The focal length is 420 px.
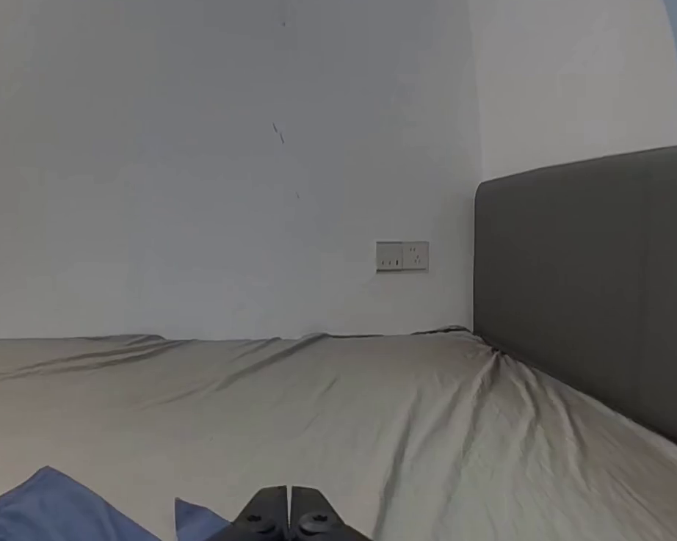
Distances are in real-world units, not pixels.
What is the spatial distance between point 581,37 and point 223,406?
115.9 centimetres

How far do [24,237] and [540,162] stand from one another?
5.329 ft

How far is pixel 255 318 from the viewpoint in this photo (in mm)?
1297

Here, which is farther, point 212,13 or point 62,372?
point 212,13

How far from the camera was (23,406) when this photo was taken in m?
0.67

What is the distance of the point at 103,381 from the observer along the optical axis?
0.85 m

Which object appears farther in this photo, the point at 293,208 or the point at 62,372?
the point at 293,208

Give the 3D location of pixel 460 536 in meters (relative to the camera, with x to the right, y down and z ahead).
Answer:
(0.145, 0.296, 0.397)

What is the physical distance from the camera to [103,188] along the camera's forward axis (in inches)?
46.70

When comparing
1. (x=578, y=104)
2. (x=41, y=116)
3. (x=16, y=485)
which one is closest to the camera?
(x=16, y=485)

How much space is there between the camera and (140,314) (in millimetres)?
1239

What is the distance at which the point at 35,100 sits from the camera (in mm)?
1116

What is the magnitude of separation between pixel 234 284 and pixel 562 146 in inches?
40.17

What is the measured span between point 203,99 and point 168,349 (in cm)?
78.8

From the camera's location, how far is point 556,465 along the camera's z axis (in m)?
0.53

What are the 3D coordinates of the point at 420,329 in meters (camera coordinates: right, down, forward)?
(0.278, 0.197, 1.380)

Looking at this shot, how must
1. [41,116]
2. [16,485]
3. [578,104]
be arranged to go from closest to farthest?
1. [16,485]
2. [578,104]
3. [41,116]

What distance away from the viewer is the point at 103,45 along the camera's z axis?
1.14 metres

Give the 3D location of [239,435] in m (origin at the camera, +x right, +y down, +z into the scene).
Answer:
(-0.163, 0.274, 0.640)

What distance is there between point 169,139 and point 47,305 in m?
0.70

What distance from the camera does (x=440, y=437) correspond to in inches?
25.29

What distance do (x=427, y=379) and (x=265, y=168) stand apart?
2.592 ft

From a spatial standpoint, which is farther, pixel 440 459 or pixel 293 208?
pixel 293 208
